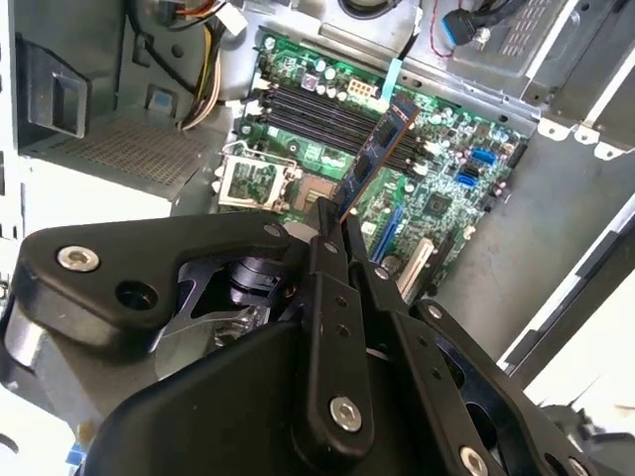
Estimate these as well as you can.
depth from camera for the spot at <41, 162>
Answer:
I'd say 8.3 in.
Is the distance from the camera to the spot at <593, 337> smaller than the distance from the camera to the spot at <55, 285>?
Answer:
no
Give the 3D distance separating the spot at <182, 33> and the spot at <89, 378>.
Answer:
12.7 in
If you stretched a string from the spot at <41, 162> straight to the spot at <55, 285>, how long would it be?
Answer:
Best guess: 7.4 in.
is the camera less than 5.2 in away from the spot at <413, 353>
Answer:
yes
